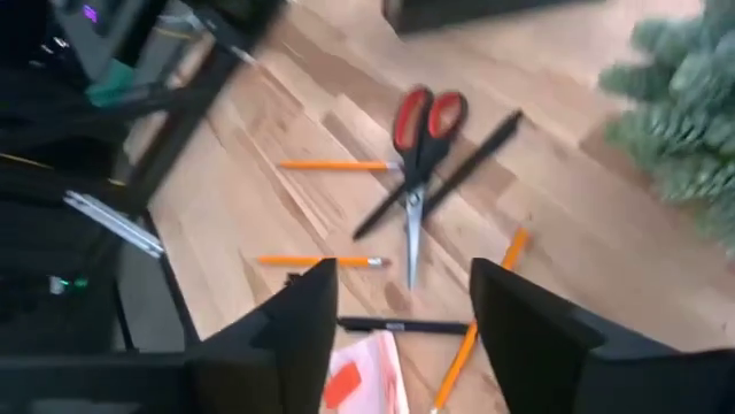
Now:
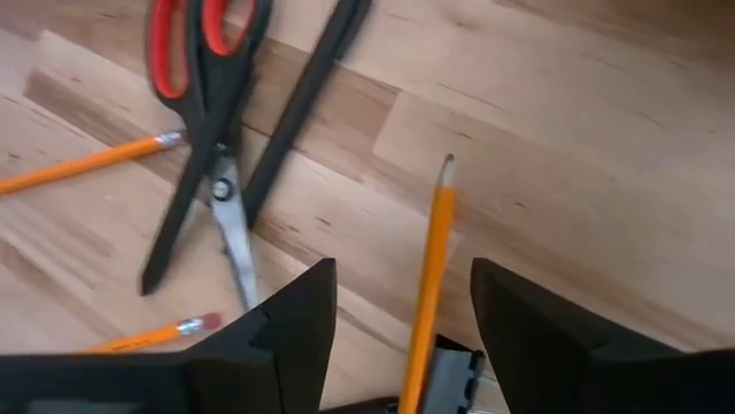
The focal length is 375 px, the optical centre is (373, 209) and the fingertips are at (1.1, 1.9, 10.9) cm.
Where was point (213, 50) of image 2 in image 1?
[429, 131]
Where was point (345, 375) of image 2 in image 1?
[444, 305]
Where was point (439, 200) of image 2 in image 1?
[517, 235]
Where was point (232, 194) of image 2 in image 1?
[418, 204]
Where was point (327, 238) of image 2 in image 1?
[459, 238]
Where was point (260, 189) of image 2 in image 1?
[432, 205]
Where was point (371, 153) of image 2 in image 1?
[495, 203]
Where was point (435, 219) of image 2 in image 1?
[513, 243]
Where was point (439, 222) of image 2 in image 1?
[515, 246]
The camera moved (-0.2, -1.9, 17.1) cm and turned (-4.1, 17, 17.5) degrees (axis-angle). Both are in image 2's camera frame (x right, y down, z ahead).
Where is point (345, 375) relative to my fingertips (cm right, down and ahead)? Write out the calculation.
Match in image 1: (444, 305)
Lens distortion: small
Without the rotation = (444, 305) rotated by (4.1, -17, -17.5) degrees = (354, 267)
Parallax in y = 267 - 375 = -108 px
Pixels from centre = 267 - 209 = 58 px
Depth = (focal length · move down - pixels from centre · move ahead) / parallax = (375 · (-1.9) - 58 · 17.1) / (-108) = (-712.5 - 991.8) / (-108) = -1704.3 / (-108) = 15.8 cm
Right of the camera = (x - centre x) · depth / focal length = (345 - 373) · 15.8 / 375 = -1.2 cm
Down from the camera = (y - centre y) · depth / focal length = (375 - 209) · 15.8 / 375 = 7.0 cm
Offset = (right, down, depth) - fingertips = (-1.2, 7.0, 15.8) - (1.1, 1.9, 10.9) = (-2.3, 5.1, 4.9) cm
Is that point where the fingertips would close? no
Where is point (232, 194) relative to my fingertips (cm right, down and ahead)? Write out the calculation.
Match in image 1: (418, 204)
Lens distortion: small
Without the rotation = (418, 204) rotated by (4.1, -17, -17.5) degrees = (300, 181)
Parallax in x = 300 - 232 = 68 px
Pixels from centre = 300 - 373 = -73 px
Depth = (focal length · move right - pixels from centre · move ahead) / parallax = (375 · (-0.2) - (-73) · 17.1) / 68 = (-75 - (-1248.3)) / 68 = 1173.3 / 68 = 17.3 cm
Right of the camera = (x - centre x) · depth / focal length = (232 - 373) · 17.3 / 375 = -6.5 cm
Down from the camera = (y - centre y) · depth / focal length = (194 - 209) · 17.3 / 375 = -0.7 cm
Offset = (right, down, depth) - fingertips = (-6.5, -0.7, 17.3) - (1.1, 1.9, 10.9) = (-7.6, -2.6, 6.4) cm
Is that point where the fingertips would close? no
